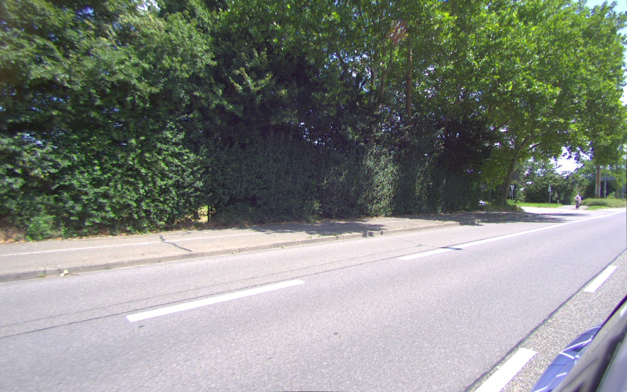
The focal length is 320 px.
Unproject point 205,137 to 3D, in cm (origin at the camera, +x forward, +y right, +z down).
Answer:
(1234, -397, -201)

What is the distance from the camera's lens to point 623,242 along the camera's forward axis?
1027cm

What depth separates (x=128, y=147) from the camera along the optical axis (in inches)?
392

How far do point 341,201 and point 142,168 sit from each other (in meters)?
9.19

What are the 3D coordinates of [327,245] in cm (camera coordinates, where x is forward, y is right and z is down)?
(971, 55, 154)

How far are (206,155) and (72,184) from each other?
13.3 feet

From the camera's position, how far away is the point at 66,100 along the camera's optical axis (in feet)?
31.9

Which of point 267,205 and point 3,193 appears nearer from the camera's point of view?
point 3,193

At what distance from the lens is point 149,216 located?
34.2ft

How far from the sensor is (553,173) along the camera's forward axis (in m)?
68.1

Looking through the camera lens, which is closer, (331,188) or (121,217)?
(121,217)

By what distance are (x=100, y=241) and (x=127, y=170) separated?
7.73 feet

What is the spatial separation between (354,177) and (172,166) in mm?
8872

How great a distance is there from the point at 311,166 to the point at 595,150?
31.5 meters

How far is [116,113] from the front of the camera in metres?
9.63

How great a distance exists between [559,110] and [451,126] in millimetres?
6791

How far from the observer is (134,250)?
301 inches

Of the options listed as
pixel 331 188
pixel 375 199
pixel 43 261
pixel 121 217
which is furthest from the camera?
pixel 375 199

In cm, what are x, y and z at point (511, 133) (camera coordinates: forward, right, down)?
(3002, 1869, -520)

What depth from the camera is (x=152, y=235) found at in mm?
9735

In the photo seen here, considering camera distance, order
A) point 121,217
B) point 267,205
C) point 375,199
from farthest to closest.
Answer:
point 375,199, point 267,205, point 121,217

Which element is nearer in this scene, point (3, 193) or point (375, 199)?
point (3, 193)

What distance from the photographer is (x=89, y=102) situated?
9.57 meters
